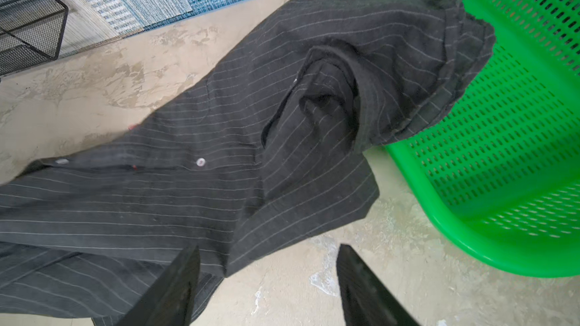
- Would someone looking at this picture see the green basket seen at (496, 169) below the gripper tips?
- No.
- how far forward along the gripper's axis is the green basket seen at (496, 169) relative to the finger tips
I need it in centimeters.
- Along the tool axis, the green basket seen at (496, 169) sits beyond the tool tip by 13.7 cm.
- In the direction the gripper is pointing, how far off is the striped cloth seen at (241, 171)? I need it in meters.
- For the fingertips to be even with the striped cloth seen at (241, 171), the arm must advance 0.189 m.
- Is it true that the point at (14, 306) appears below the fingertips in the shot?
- Yes.
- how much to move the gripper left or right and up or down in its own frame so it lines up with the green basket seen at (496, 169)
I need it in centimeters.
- In the gripper frame, pointing the fingers straight at the green basket seen at (496, 169) calls for a shift of 25.2 cm right and 5.6 cm down.
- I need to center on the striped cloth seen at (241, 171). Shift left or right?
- Relative to the end effector, the striped cloth seen at (241, 171) falls on the left.
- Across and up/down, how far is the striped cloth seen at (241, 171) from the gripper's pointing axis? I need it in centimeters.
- The alignment correction needed for the striped cloth seen at (241, 171) in the tool frame is 3.2 cm left and 9.3 cm down.
